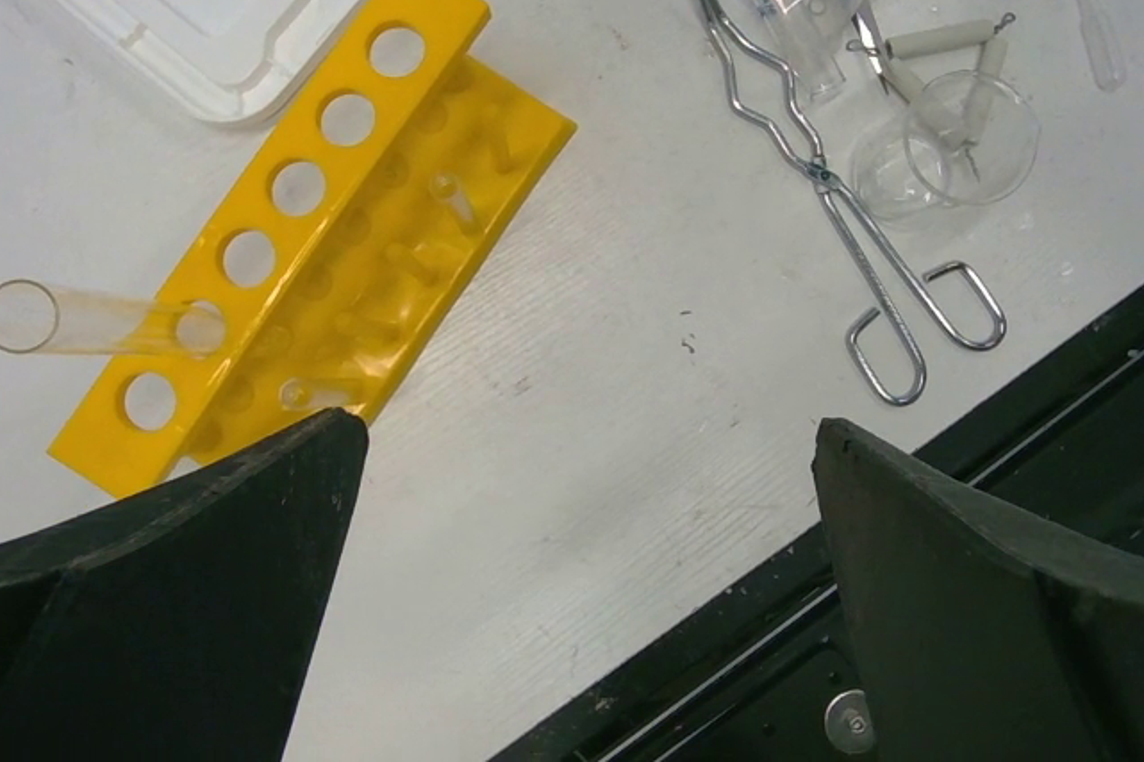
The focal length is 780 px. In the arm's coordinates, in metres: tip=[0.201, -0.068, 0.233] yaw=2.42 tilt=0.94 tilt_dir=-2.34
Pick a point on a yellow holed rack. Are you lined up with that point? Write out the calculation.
Yellow holed rack: pixel (381, 254)
Spot straight below the gripper: (576, 404)
Error right in the image ≈ -0.091 m
Error up in the image ≈ 0.070 m
Image right, in the arm's axes = (cos(yaw), sin(yaw)) = (cos(2.42), sin(2.42)) = (-0.751, 0.661)
Image up, in the arm's axes = (-sin(yaw), cos(yaw)) = (-0.661, -0.751)
Move = error right · image right + error up · image up = -0.091 · (-0.751, 0.661) + 0.070 · (-0.661, -0.751) = (0.022, -0.113) m
New position = tip + move = (0.201, -0.068) + (0.022, -0.113) = (0.223, -0.181) m
Distance to move = √(0.022² + (-0.113)²) = 0.115 m
Lined up (within 0.02 m)? 0.115 ≥ 0.02, so no
